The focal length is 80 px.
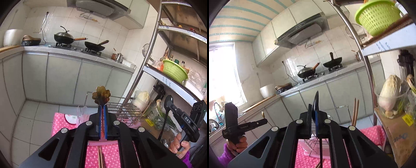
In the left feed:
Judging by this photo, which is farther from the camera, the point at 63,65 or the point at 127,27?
the point at 127,27

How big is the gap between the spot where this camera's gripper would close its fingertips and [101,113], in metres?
0.03

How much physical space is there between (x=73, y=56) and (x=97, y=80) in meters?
0.43

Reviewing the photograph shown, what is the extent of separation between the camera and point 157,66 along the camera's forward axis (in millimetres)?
464

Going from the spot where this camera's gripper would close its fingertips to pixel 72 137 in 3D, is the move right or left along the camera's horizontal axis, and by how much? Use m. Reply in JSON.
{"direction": "left", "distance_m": 0.030}

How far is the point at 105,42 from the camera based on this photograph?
2.557 ft

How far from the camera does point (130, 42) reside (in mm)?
1249

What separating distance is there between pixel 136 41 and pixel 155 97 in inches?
39.64

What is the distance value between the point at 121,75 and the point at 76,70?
60.1cm

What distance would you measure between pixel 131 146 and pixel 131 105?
24.76 inches

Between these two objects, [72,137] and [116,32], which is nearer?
[72,137]

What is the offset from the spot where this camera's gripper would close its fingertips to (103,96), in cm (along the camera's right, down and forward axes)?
(0.2, -2.1, 0.0)

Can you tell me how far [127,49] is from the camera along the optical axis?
132.2cm

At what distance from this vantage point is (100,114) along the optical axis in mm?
98

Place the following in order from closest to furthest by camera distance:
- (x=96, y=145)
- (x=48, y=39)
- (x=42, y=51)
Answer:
(x=96, y=145) < (x=42, y=51) < (x=48, y=39)

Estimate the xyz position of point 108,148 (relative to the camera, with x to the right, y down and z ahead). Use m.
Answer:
(0.029, 0.308, 0.318)

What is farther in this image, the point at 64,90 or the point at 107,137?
the point at 64,90

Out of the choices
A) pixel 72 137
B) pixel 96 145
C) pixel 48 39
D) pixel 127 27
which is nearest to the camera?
pixel 72 137

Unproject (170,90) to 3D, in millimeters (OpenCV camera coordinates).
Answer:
(702, 27, 608)

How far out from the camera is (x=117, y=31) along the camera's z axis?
1237 millimetres

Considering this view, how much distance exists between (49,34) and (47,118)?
4.250 ft

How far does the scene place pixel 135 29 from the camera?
1.11 metres

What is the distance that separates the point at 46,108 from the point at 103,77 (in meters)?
0.90

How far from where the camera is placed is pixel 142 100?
0.56 meters

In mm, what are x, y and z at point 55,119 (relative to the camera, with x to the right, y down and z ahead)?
(-256, 173, 351)

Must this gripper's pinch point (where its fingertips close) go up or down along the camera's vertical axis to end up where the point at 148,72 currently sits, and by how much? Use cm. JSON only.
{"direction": "up", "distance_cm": 14.4}

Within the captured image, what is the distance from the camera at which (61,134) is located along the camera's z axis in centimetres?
5.8
